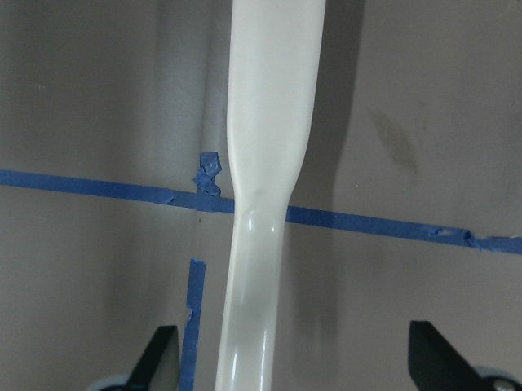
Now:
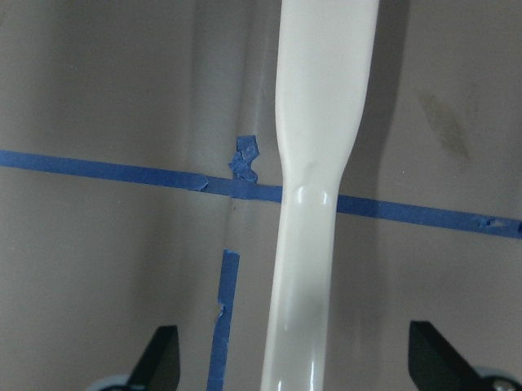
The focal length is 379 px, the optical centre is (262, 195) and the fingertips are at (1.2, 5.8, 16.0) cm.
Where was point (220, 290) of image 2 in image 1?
[188, 296]
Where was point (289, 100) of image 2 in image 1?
[239, 131]
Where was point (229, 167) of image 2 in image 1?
[193, 182]
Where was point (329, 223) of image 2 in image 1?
[277, 244]
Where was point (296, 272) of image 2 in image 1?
[246, 288]
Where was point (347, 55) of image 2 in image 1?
[291, 89]
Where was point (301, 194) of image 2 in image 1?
[251, 217]
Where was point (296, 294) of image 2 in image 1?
[246, 308]
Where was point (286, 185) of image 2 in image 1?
[237, 209]
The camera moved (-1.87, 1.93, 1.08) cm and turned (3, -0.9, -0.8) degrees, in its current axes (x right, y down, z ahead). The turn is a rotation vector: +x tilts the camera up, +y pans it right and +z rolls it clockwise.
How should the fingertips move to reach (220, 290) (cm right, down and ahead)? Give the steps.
Match in image 1: (188, 296)
Lens distortion: small
With the camera's turn undone = (188, 296) rotated by (-3, 0.9, 0.8) degrees = (192, 316)
Parallax in x = 192 - 220 = -28 px
Pixels from centre = 192 - 262 = -70 px
Depth = (focal length * move right - pixels from centre * move ahead) / parallax = (379 * (-1.87) - (-70) * 1.08) / (-28) = (-708.73 - (-75.6)) / (-28) = -633.13 / (-28) = 22.6 cm
Right of the camera = (x - centre x) * depth / focal length = (220 - 262) * 22.6 / 379 = -2.5 cm
Down from the camera = (y - centre y) * depth / focal length = (290 - 195) * 22.6 / 379 = 5.7 cm
From the fingertips = (right, down, depth) - fingertips = (-2.5, 5.7, 22.6) - (1.2, 5.8, 16.0) = (-3.7, -0.1, 6.6) cm
Would closing now pinch that exact spot? no
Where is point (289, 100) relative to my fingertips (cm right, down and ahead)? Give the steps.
Match in image 1: (239, 131)
Lens distortion: small
With the camera's turn undone = (239, 131) rotated by (-3, 0.9, 0.8) degrees = (246, 151)
Parallax in y = 151 - 100 = 51 px
Pixels from centre = 151 - 195 = -44 px
Depth = (focal length * move down - pixels from centre * move ahead) / parallax = (379 * 1.93 - (-44) * 1.08) / 51 = (731.47 - (-47.52)) / 51 = 778.99 / 51 = 15.3 cm
Right of the camera = (x - centre x) * depth / focal length = (289 - 262) * 15.3 / 379 = 1.1 cm
Down from the camera = (y - centre y) * depth / focal length = (100 - 195) * 15.3 / 379 = -3.8 cm
From the fingertips = (right, down, depth) - fingertips = (1.1, -3.8, 15.3) - (1.2, 5.8, 16.0) = (-0.1, -9.6, -0.7) cm
Would closing now pinch that exact spot? no
